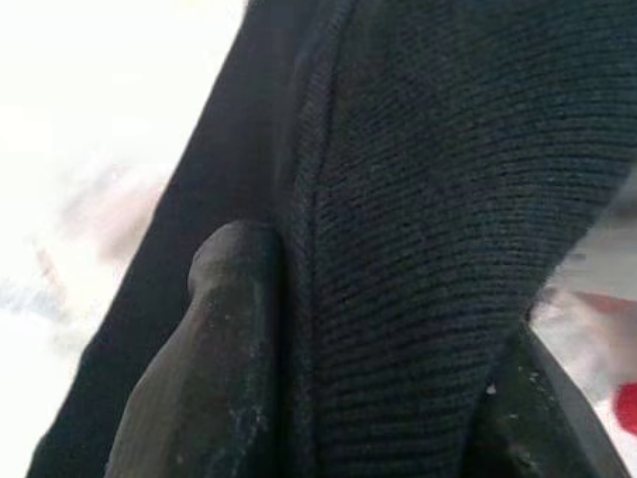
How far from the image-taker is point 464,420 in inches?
2.29

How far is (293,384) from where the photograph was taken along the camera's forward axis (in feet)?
0.208

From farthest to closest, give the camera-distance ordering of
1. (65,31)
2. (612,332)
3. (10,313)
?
(612,332) → (65,31) → (10,313)

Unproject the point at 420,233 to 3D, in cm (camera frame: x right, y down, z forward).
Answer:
(1.1, -0.1, 6.3)

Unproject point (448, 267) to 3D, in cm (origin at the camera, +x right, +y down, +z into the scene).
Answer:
(1.4, 0.3, 6.1)

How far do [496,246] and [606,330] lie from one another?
40.52 inches

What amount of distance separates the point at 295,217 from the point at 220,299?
0.015 metres

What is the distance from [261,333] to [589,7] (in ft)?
0.175

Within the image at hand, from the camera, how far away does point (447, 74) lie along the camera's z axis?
69 millimetres

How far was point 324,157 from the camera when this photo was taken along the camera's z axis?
7.2 cm

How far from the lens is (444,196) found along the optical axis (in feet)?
0.209

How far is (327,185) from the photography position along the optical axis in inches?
2.78

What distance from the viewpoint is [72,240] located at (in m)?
0.689

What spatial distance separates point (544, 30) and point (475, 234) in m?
0.027

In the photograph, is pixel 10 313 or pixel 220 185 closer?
pixel 220 185

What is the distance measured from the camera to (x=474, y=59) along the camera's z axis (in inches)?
2.71

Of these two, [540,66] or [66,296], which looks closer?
[540,66]

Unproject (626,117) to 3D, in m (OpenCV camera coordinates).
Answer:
(0.034, -0.013, 0.063)

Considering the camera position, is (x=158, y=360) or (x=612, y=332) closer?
(x=158, y=360)

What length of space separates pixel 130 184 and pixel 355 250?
2.349 ft

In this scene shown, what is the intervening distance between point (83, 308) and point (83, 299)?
0.034ft

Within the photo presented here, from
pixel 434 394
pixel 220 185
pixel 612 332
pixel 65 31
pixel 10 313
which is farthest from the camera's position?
pixel 612 332

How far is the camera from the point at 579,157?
0.063 meters
